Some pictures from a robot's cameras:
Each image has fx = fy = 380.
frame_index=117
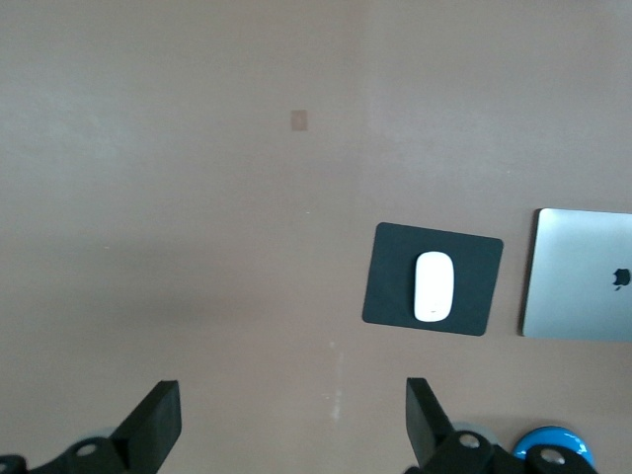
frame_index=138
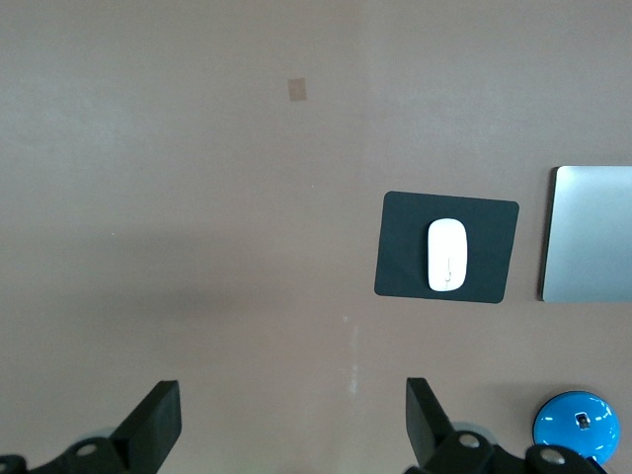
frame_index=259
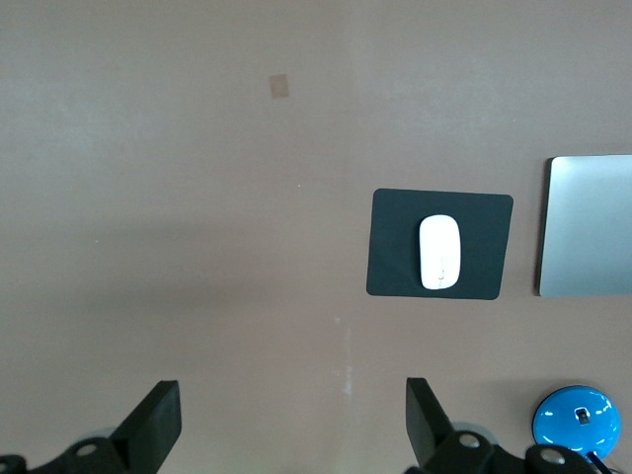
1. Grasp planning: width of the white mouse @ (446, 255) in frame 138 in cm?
5.9 centimeters
